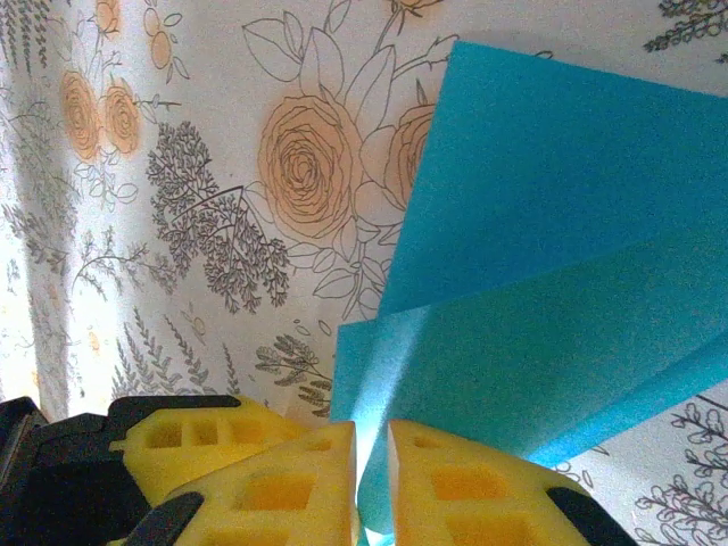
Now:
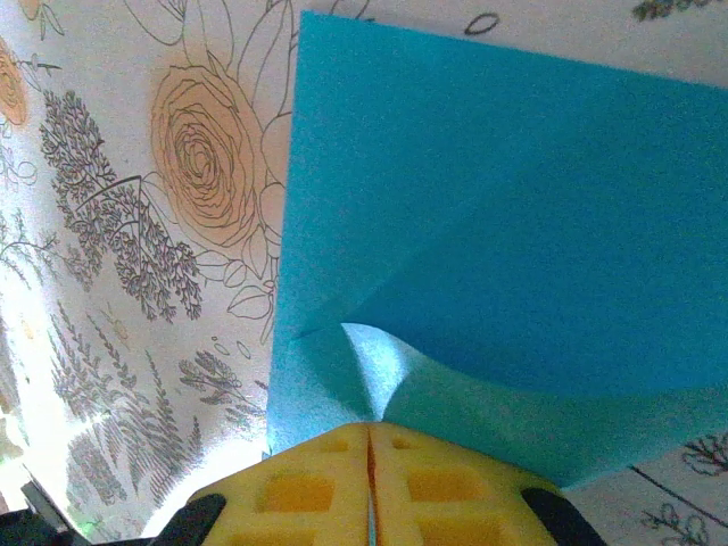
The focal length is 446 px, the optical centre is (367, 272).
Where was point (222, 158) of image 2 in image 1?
[323, 165]
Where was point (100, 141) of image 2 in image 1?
[208, 160]
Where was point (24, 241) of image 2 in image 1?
[109, 255]
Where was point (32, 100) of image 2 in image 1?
[146, 132]
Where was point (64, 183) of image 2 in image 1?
[163, 199]
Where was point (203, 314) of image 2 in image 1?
[288, 300]
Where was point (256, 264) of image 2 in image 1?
[345, 249]
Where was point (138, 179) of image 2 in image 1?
[240, 188]
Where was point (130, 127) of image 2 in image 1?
[239, 147]
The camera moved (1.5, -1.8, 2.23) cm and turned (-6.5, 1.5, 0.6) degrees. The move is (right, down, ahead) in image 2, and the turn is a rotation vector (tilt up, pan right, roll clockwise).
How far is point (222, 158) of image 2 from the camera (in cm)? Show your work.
Match in image 1: (323, 165)
Lens distortion: small
Corrected for the turn = (323, 165) rotated by (6.5, -1.5, -0.6) degrees = (308, 110)
Parallax in x = 308 - 222 = 86 px
Pixels from centre = 308 - 367 = -59 px
Depth = (focal length * move right - pixels from centre * move ahead) / parallax = (446 * 1.5 - (-59) * 2.23) / 86 = (669 - (-131.57)) / 86 = 800.57 / 86 = 9.3 cm
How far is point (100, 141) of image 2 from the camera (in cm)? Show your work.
Match in image 1: (208, 160)
Lens distortion: small
Corrected for the turn = (208, 160) rotated by (6.5, -1.5, -0.6) degrees = (187, 105)
Parallax in x = 187 - 100 = 87 px
Pixels from centre = 187 - 367 = -180 px
Depth = (focal length * move right - pixels from centre * move ahead) / parallax = (446 * 1.5 - (-180) * 2.23) / 87 = (669 - (-401.4)) / 87 = 1070.4 / 87 = 12.3 cm
